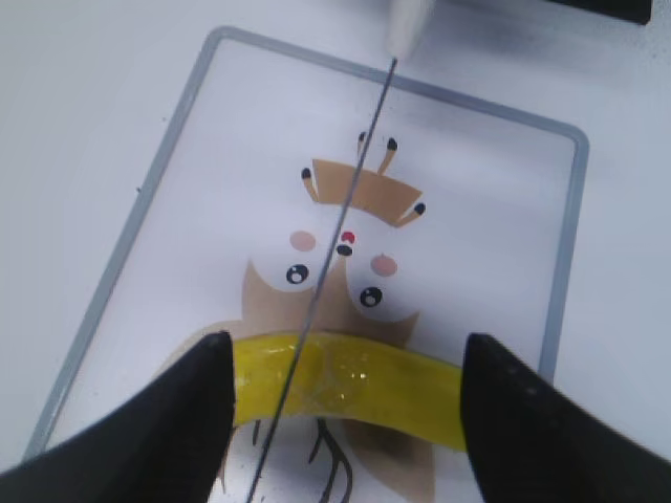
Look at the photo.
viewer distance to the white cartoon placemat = 259 mm
